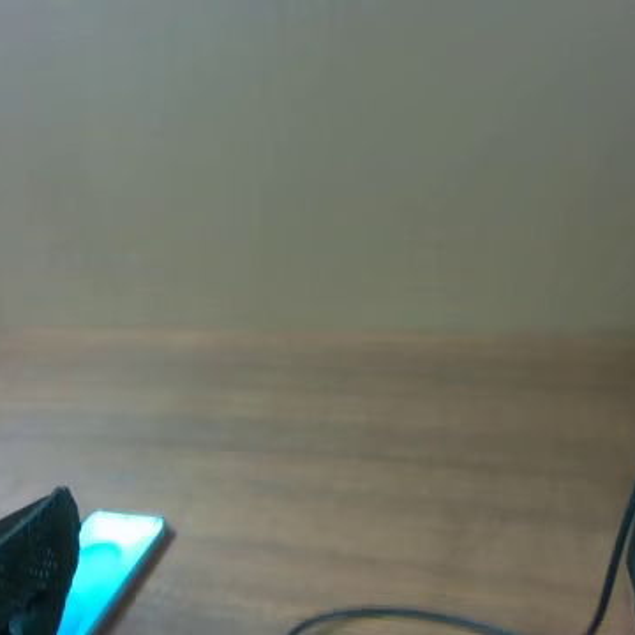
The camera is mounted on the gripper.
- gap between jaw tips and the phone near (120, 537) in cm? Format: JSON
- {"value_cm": 37.6}
